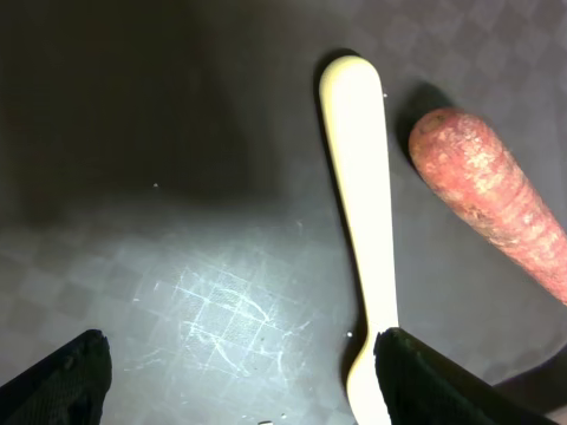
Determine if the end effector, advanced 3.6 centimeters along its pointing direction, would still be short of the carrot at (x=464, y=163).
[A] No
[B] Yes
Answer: B
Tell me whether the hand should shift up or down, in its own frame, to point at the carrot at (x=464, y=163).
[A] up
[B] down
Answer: A
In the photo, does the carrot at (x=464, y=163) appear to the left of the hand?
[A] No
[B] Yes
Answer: A
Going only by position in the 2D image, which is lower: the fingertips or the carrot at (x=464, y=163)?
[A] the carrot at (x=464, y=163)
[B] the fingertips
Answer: B
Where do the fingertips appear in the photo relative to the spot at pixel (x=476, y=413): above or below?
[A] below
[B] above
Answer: B
